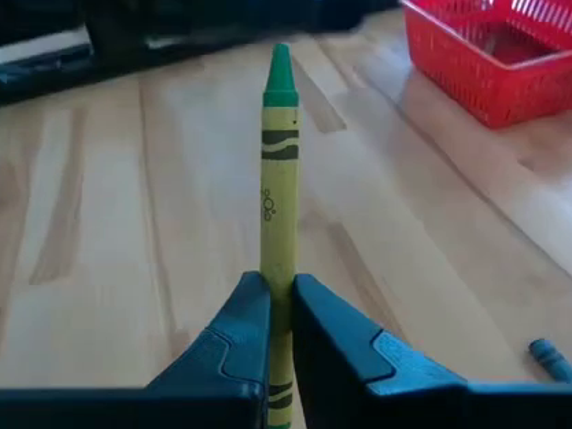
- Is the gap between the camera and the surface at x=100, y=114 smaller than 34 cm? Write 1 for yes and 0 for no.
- 0
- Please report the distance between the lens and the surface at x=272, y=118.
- Around 9.5 cm.
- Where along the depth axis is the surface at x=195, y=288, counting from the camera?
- Around 26.7 cm.
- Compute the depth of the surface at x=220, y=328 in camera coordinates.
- Around 7.5 cm.
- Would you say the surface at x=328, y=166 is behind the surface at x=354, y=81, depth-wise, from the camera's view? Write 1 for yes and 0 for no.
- 0
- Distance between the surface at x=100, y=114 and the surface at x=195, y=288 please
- Around 25.8 cm.
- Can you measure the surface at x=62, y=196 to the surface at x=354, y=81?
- Around 27.9 cm.
